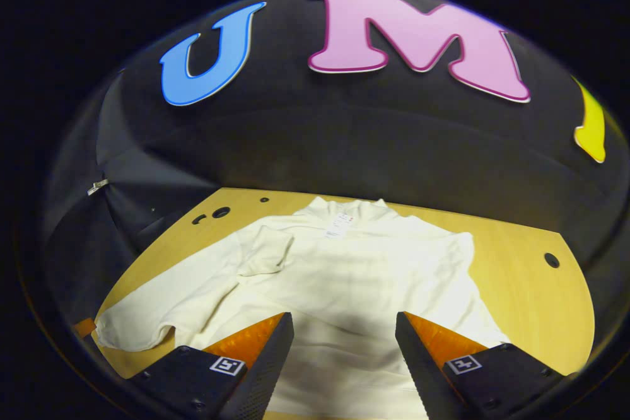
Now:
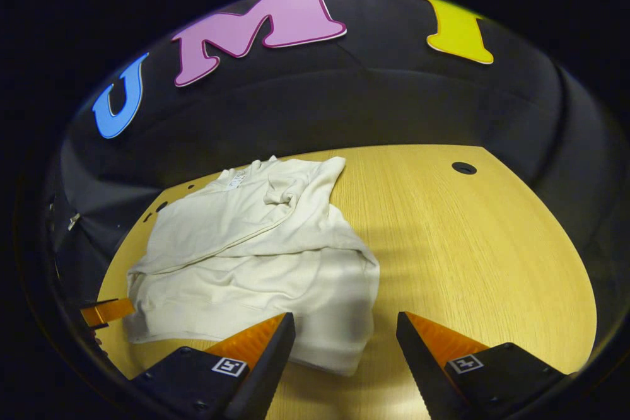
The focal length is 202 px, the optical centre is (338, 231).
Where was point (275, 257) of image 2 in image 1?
hidden
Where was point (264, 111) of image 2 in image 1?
[406, 149]
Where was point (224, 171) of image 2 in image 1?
[317, 198]
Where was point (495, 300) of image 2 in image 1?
out of view
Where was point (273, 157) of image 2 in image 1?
[382, 202]
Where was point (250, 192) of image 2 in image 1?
[372, 246]
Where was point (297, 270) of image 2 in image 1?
hidden
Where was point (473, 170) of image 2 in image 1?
[557, 263]
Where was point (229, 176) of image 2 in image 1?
[327, 209]
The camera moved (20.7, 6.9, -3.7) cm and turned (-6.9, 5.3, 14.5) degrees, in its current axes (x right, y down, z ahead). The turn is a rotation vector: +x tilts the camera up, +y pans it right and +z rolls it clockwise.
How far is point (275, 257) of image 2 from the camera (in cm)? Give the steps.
Match in image 1: hidden, so can't triangulate
Depth ≈ 25.0 cm
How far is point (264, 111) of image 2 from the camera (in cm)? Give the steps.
Match in image 1: (406, 149)
Lens distortion: too large to triangulate
Depth ≈ 35.0 cm
